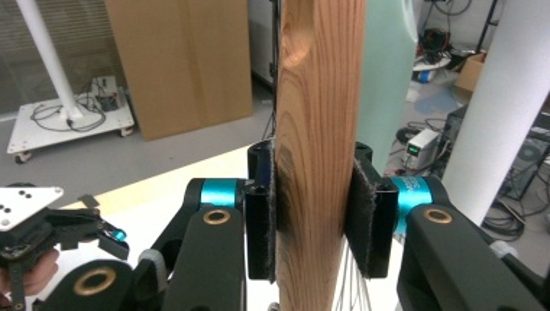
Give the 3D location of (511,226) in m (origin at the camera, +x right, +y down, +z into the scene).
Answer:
(1.022, 0.307, 1.350)

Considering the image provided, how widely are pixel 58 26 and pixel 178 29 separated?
3.039 ft

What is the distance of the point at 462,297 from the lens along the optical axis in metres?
0.049

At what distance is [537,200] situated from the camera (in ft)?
4.887

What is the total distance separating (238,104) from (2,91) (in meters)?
1.583

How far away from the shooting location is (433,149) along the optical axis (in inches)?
64.61

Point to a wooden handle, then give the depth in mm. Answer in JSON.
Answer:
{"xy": [319, 90], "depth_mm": 76}

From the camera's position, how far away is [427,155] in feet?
5.367

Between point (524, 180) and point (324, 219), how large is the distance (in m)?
1.738

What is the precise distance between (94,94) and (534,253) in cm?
254.0

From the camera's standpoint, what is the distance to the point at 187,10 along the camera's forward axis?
5.521 ft

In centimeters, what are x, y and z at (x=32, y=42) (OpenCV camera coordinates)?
(-158.2, -73.7, 203.3)

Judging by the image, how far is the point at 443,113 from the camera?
2236mm

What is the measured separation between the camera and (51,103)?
2197 millimetres

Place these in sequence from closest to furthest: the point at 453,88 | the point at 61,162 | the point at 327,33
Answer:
the point at 327,33 < the point at 61,162 < the point at 453,88

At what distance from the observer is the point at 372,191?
0.254 feet

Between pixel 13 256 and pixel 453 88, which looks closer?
pixel 13 256

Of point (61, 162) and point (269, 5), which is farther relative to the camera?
point (269, 5)
